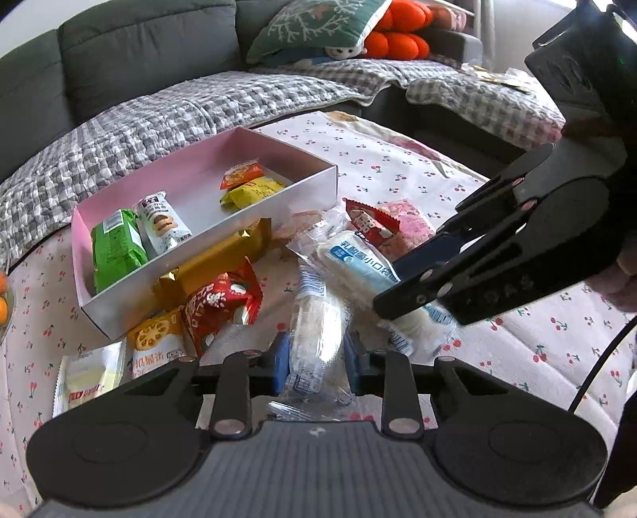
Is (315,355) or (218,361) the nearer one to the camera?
(315,355)

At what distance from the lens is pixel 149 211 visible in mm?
259

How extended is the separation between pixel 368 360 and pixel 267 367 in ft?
0.122

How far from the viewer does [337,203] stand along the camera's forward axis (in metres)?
0.299

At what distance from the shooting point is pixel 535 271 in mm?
82

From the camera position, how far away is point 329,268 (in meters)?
0.182

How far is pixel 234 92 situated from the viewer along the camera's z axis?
17.84 inches

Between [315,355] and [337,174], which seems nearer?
[315,355]

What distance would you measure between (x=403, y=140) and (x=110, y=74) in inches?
31.55

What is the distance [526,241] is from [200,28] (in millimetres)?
1022

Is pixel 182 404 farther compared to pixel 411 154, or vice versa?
pixel 411 154

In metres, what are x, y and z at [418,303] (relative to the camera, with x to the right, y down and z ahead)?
(0.052, 0.016, 0.142)

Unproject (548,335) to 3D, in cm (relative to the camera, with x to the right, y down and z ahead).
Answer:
(18.2, 5.1, 17.5)

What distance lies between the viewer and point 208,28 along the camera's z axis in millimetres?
651

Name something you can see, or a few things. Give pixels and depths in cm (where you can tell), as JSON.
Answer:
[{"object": "green packet", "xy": [115, 246], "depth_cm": 20.6}, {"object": "orange packet", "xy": [242, 175], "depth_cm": 31.0}, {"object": "pale yellow packet", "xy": [90, 379], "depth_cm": 15.5}, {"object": "pink open box", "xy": [131, 191], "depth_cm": 31.1}, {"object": "white roll packet", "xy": [161, 227], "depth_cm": 24.0}, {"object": "clear-wrapped white bread packet", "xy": [314, 330]}]

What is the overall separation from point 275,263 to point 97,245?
0.532 ft

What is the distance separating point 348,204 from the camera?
0.242 m

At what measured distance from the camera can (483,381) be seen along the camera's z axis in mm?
75
